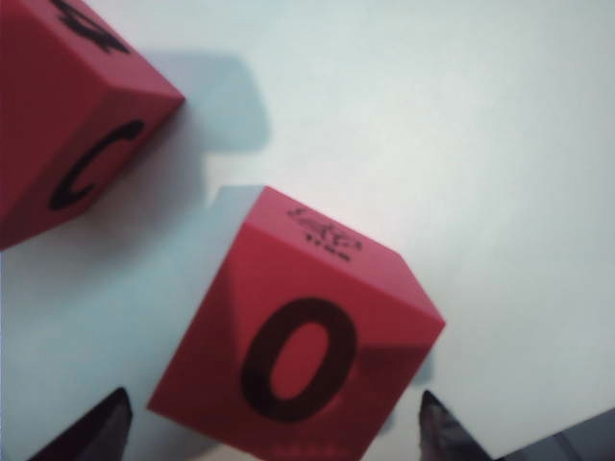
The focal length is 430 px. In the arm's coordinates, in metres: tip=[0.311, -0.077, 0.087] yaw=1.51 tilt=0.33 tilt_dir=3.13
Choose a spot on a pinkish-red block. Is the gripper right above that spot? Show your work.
Pinkish-red block: at (299, 336)
Going straight down, the gripper lands at: (275, 394)
Error right in the picture ≈ 0.005 m
Error up in the picture ≈ 0.013 m
Picture right, in the arm's axes = (cos(yaw), sin(yaw)) = (cos(1.51), sin(1.51)) = (0.061, 0.998)
Picture up, in the arm's axes = (-sin(yaw), cos(yaw)) = (-0.998, 0.061)
Move = error right · picture right + error up · picture up = 0.005 · (0.061, 0.998) + 0.013 · (-0.998, 0.061) = (-0.013, 0.006) m
Goal = tip + move = (0.311, -0.077) + (-0.013, 0.006) = (0.298, -0.071) m
Length of the move = √((-0.013)² + 0.006²) = 0.014 m
Lined up (within 0.02 m)? 0.014 < 0.02, so yes
